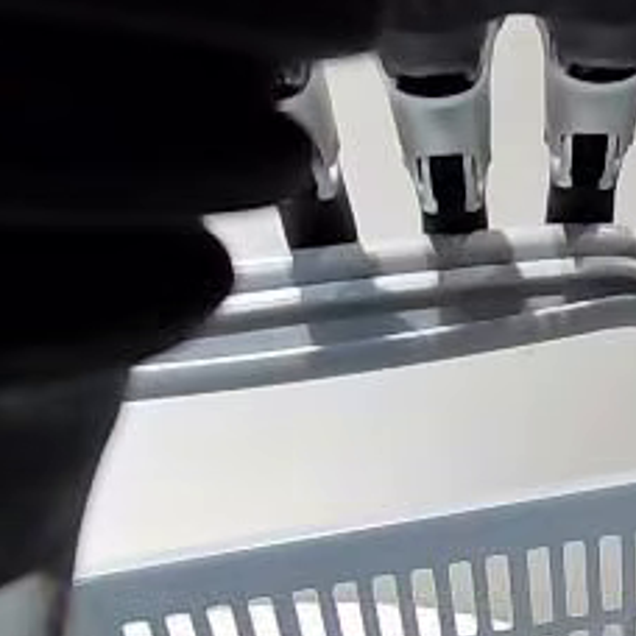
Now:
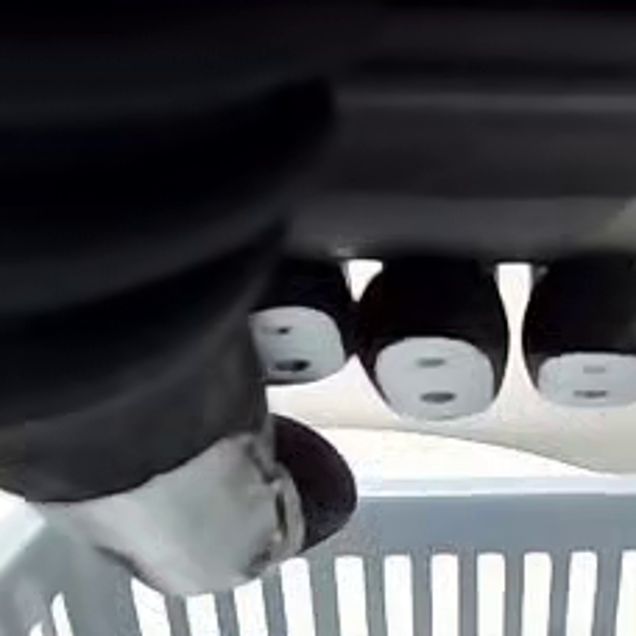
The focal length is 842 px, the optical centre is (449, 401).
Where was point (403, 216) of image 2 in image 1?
moved
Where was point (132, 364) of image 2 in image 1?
on the gripper
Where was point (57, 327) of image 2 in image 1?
on the gripper
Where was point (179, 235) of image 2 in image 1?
on the gripper
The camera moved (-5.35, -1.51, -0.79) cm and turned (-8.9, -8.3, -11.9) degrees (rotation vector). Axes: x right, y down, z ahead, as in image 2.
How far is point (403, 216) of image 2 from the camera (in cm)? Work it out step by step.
In image 1: it moved, so can't triangulate
Depth by eye ≈ 7.8 cm
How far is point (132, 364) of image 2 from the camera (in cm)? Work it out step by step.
In image 1: it moves with the camera, so can't triangulate
Depth by eye ≈ 6.4 cm
